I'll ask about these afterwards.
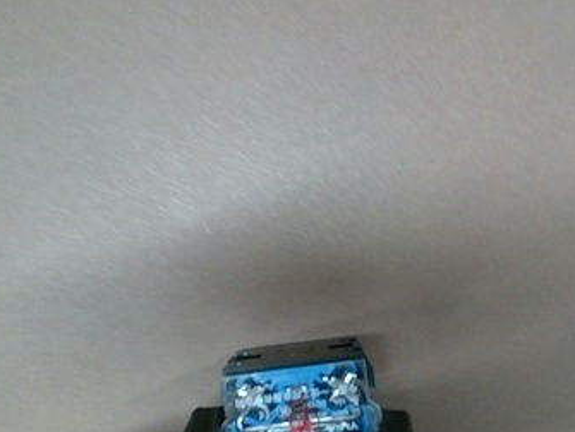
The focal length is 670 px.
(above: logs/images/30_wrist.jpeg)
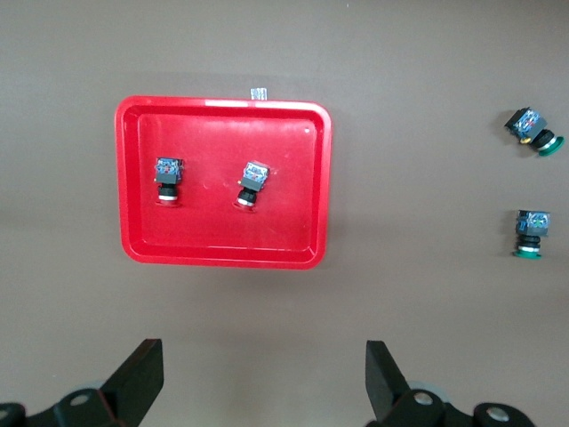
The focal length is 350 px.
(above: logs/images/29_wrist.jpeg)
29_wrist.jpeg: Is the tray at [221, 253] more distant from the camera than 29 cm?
yes
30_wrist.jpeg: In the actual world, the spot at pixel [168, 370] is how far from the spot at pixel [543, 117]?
approx 12.5 cm
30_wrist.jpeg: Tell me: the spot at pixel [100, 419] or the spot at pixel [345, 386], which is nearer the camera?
The spot at pixel [345, 386], it seems.
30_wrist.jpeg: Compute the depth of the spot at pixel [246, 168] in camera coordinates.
About 18.3 cm.
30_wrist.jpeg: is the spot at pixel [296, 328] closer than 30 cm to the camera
yes
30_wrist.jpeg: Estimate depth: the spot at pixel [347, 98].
I'd estimate 18.3 cm.
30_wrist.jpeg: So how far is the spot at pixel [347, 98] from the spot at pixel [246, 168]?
Approximately 3.4 cm.
